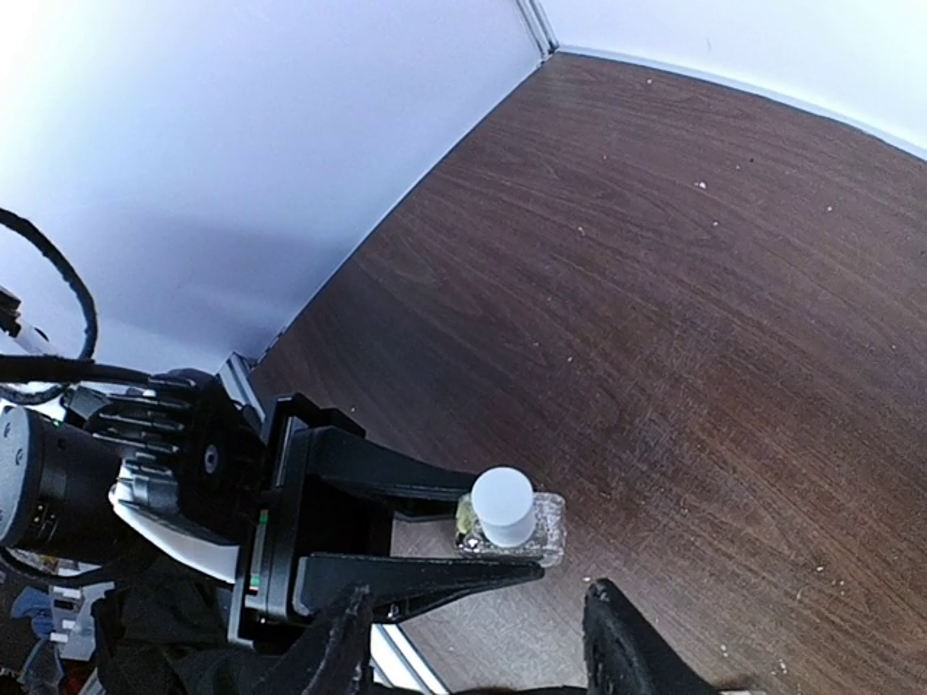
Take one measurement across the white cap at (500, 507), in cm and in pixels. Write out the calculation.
Actual span ~ 1.5 cm
Endpoints: (475, 509), (534, 505)
Span in the image = sqrt((534 - 475)**2 + (509 - 505)**2) = 59 px
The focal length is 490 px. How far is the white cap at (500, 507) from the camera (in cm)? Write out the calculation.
Distance from the camera = focal length * actual span / span in the image = 490 * 1.5 / 59 = 12.5 cm
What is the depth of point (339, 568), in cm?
14.2
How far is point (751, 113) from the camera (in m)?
0.47
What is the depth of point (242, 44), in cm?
47.7
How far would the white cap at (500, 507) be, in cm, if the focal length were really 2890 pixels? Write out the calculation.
Distance from the camera = focal length * actual span / span in the image = 2890 * 1.5 / 59 = 73.5 cm
